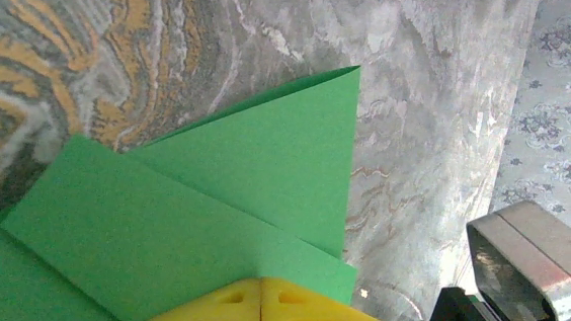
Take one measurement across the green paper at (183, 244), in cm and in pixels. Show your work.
Real span ≈ 2.3 cm
Opposite edges: (150, 317), (207, 196)
Span in pixels = √((207 − 150)² + (317 − 196)²) = 134 px
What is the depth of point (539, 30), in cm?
53.0
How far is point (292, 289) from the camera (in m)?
0.083
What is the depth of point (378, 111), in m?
0.138
